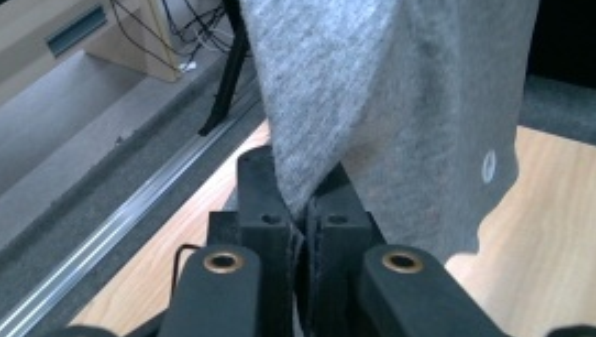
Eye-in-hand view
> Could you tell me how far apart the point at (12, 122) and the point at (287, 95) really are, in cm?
190.2 cm.
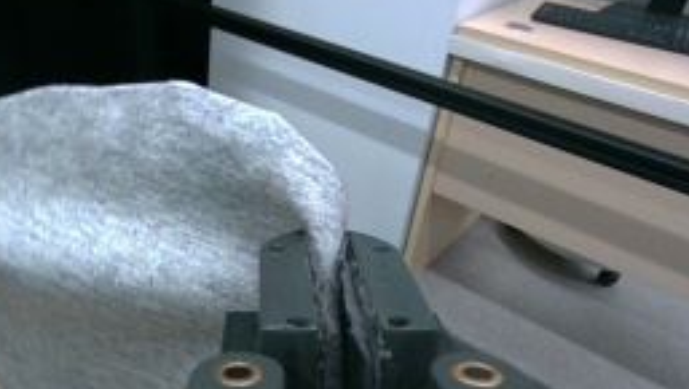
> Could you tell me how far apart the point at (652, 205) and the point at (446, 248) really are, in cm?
70.2 cm.
